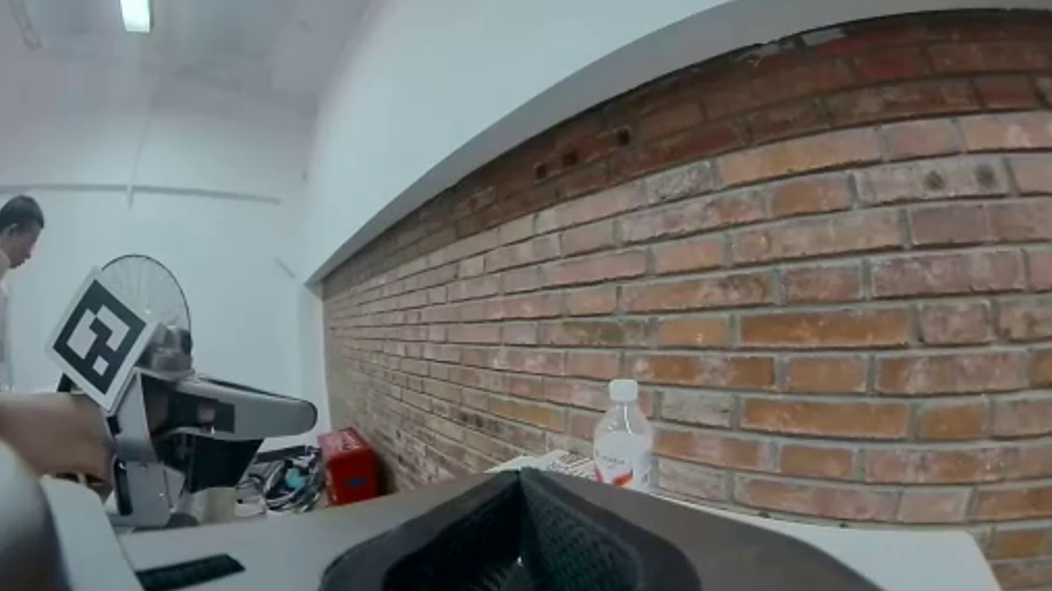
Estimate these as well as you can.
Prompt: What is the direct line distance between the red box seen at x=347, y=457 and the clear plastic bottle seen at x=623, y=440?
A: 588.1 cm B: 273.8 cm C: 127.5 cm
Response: C: 127.5 cm

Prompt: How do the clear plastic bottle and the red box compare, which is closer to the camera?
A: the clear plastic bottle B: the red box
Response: A: the clear plastic bottle

